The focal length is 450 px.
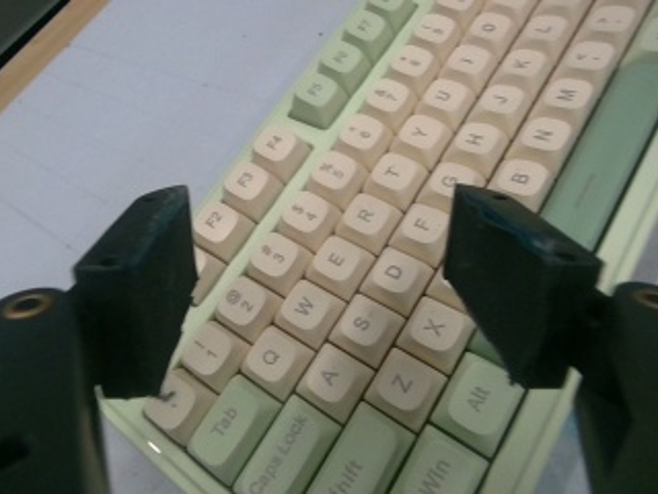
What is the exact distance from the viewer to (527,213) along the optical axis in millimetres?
93

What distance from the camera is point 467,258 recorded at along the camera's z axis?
10.1 cm

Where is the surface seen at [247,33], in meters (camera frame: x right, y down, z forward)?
(-0.050, -0.131, 0.272)

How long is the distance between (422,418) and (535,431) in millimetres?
29

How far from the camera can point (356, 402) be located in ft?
0.429

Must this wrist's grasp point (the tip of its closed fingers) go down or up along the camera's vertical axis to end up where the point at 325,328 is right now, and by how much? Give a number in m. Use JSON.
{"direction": "down", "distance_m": 0.030}

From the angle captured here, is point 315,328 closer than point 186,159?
Yes

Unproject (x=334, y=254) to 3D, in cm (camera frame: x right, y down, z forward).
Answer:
(0.1, 0.2, 14.9)

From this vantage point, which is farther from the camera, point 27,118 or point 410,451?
point 27,118

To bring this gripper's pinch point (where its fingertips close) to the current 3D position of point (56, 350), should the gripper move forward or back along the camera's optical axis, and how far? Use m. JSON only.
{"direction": "back", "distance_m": 0.047}

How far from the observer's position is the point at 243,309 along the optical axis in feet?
0.472

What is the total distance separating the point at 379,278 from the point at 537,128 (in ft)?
0.245

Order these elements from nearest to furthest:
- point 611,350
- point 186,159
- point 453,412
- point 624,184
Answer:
1. point 611,350
2. point 453,412
3. point 624,184
4. point 186,159

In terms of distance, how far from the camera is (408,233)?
5.77 inches

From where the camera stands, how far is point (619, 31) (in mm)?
165

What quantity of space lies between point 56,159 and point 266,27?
15.2cm

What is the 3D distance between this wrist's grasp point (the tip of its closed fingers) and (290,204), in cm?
5.2

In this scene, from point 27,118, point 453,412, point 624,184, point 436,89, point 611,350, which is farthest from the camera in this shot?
point 27,118

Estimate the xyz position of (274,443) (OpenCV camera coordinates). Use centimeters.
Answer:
(-1.6, 5.6, 12.6)

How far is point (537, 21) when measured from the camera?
0.176m

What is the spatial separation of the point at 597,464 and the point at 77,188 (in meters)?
0.263

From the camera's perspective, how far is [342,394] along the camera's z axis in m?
0.128

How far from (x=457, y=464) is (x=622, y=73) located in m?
0.141

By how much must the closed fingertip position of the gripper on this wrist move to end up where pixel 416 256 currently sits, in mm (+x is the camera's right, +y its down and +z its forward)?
(30, 7, 38)

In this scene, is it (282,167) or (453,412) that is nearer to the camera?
(453,412)

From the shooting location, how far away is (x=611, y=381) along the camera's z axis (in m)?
0.071
